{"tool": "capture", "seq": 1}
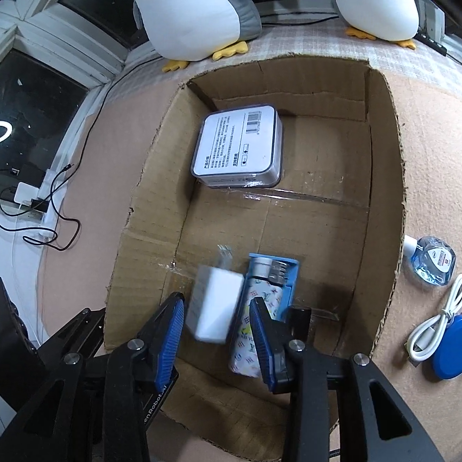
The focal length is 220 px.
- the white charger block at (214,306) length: 50 millimeters
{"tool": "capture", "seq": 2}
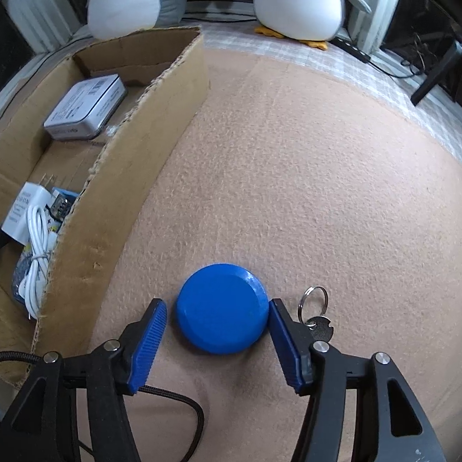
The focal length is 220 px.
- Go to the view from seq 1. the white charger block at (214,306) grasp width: 32 millimeters
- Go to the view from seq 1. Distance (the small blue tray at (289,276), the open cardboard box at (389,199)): 82 millimeters
